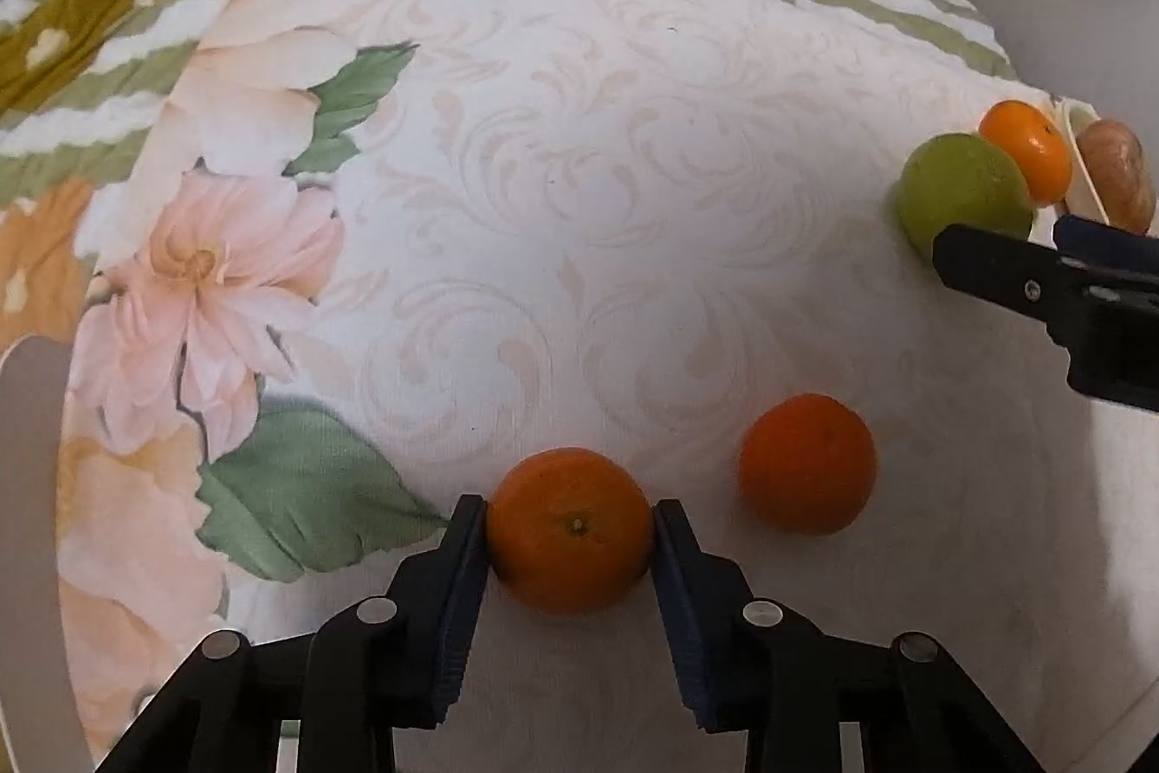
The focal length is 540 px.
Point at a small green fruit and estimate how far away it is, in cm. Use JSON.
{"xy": [957, 176], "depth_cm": 13.5}
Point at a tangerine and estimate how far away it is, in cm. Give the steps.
Location: (567, 516)
Edge pixels: (487, 530), (652, 530)
Span in the image = 652 − 487 = 165 px
Real span ≈ 3.4 cm
Depth = focal length × real span ÷ span in the image = 540 × 3.4 ÷ 165 = 11.1 cm
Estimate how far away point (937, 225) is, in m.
0.144
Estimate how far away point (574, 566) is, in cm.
9.9
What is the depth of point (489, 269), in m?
0.146
